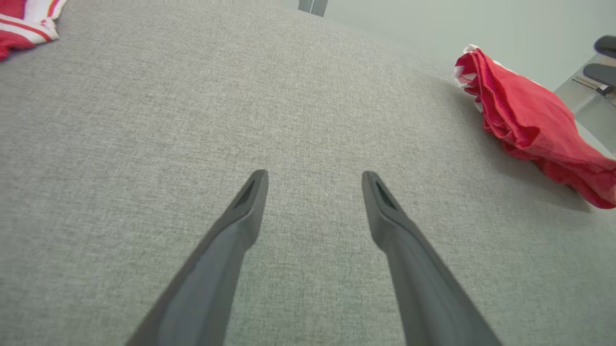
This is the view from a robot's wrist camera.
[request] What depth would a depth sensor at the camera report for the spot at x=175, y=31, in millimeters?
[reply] The spot at x=175, y=31 sits about 211 millimetres away.
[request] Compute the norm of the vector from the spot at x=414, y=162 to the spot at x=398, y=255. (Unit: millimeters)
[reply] Around 138 millimetres.
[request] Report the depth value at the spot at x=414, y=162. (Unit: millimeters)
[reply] Around 190 millimetres.
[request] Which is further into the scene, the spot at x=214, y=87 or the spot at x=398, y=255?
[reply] Looks like the spot at x=214, y=87.
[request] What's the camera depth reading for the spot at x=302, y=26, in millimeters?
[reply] It's roughly 295 millimetres from the lens.
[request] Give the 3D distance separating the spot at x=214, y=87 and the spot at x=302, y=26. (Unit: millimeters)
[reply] Approximately 176 millimetres.
